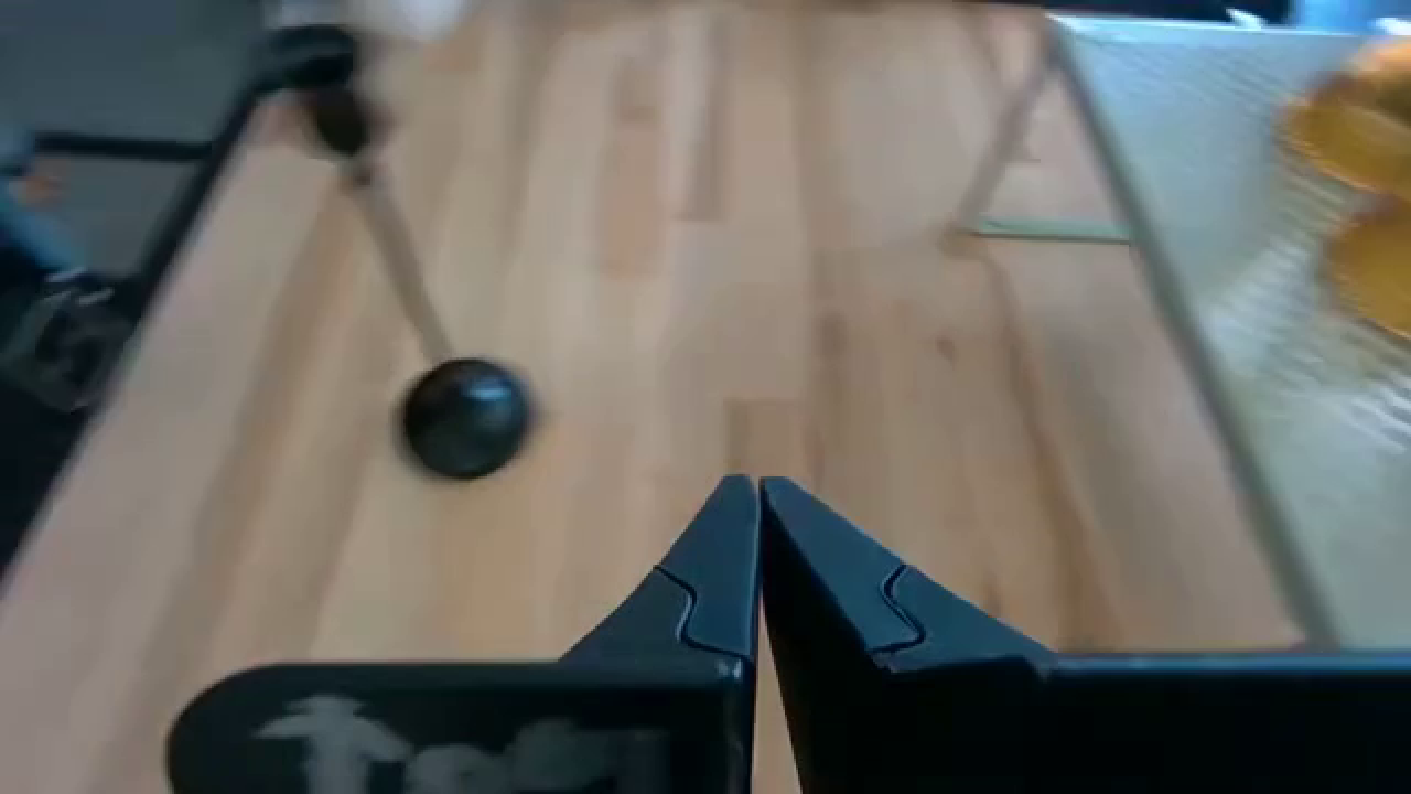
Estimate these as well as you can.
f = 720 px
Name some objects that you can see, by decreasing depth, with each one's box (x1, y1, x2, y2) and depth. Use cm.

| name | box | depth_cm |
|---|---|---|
| black ladle | [269, 24, 534, 479] | 35.0 |
| golden round food | [1327, 201, 1411, 340] | 26.4 |

